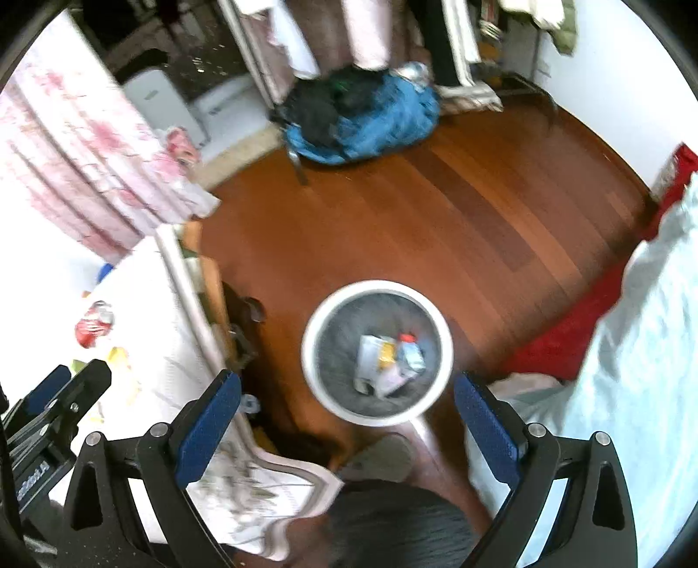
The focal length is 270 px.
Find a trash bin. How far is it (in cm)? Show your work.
Pixel: (378, 289)
Edges: (340, 418), (414, 289)
Size in pixels = sqrt((414 - 340)^2 + (418 - 289)^2) = 149 px
Physical size: about 24.6 cm
Distance from the camera = focal length * physical size / size in pixels = 270 * 24.6 / 149 = 44.6 cm
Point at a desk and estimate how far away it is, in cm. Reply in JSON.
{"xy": [144, 306], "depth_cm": 36.8}
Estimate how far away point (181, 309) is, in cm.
38.6
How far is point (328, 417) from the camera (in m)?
0.66
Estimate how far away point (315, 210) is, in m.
0.91
